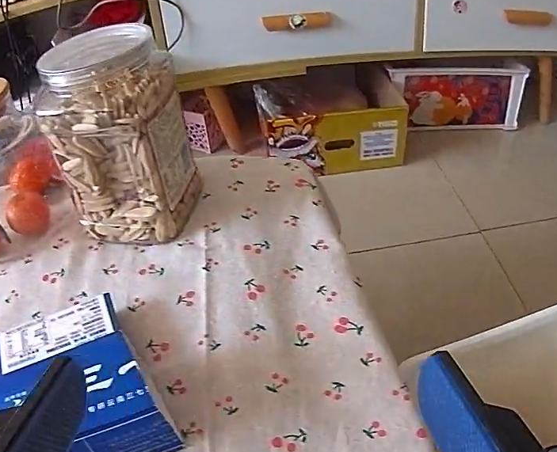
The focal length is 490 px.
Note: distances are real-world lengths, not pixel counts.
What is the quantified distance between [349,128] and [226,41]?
274 mm

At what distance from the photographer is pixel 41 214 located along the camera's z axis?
0.378 m

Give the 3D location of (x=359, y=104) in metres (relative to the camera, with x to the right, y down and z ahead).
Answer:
(0.175, -0.263, 1.023)

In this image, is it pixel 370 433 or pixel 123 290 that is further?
pixel 123 290

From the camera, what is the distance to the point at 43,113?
0.977 feet

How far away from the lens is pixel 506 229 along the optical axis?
0.805m

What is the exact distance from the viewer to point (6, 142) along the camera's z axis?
1.108 ft

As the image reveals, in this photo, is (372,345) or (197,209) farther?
(197,209)

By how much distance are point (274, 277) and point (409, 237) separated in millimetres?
521

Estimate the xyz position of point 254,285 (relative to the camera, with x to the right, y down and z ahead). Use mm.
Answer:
(-16, 40, 328)

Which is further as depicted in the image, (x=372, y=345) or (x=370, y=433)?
(x=372, y=345)

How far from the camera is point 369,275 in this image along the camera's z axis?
0.749 metres

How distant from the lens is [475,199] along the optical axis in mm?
872

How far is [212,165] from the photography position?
0.436m

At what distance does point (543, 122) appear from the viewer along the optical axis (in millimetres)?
1067

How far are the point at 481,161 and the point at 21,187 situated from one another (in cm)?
88.1

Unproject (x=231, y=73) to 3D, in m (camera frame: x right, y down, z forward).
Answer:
(-0.084, -0.282, 0.869)

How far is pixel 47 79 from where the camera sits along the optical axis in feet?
0.942

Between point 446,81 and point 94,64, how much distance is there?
87.1 centimetres

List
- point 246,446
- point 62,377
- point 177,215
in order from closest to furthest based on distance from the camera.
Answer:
point 62,377 < point 246,446 < point 177,215

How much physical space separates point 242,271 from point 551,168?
0.868m

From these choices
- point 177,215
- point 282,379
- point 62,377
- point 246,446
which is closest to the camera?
point 62,377

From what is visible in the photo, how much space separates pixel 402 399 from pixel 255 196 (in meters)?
0.205
